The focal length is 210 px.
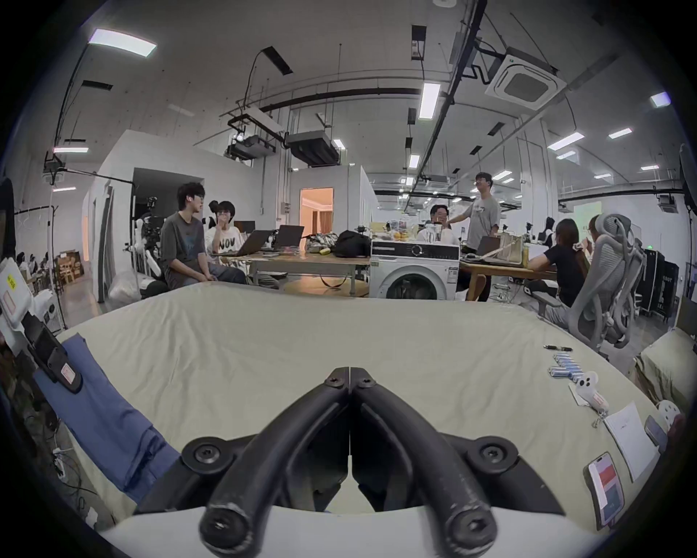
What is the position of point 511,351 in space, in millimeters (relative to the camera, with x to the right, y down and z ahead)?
(483, 213, 462)

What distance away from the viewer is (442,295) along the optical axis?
1.280 meters

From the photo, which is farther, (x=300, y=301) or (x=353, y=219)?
(x=353, y=219)

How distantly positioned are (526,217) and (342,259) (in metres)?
6.306

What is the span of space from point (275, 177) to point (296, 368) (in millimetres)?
6463

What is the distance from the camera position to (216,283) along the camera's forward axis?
1.186 m

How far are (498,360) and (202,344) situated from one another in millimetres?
816

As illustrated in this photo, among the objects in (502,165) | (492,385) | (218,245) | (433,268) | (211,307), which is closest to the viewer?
(492,385)

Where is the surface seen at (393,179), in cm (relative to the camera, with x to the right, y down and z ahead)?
(179.9, -397.3, 747.4)

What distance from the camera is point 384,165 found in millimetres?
7293

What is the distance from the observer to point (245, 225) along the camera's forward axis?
498.8 cm

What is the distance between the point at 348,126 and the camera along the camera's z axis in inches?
238.38

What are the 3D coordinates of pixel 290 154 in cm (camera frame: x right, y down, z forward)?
(-188.4, -410.4, 582.1)

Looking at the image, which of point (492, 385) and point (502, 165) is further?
point (502, 165)

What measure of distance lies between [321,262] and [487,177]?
2.134m

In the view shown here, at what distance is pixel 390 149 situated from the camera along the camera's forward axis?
6.958 metres

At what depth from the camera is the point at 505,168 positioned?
514.4cm

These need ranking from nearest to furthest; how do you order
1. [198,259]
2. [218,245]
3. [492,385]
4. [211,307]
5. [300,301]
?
[492,385]
[211,307]
[300,301]
[198,259]
[218,245]

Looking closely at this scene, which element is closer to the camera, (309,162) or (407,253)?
(407,253)

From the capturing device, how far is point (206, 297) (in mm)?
869

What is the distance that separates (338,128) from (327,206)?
3.043 metres

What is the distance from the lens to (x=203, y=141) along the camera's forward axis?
4174 millimetres

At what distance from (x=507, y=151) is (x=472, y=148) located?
1.848 m
